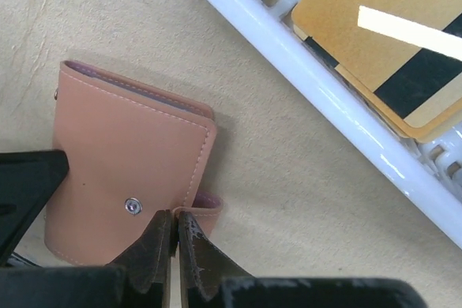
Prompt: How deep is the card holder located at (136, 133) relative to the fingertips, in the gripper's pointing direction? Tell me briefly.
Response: It's 0.029 m.

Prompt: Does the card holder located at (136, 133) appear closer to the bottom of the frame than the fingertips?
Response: No.

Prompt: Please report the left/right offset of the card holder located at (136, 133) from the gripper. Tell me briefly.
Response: Maybe 0.017 m to the left.

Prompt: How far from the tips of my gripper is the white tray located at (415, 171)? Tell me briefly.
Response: Around 0.089 m to the white tray.

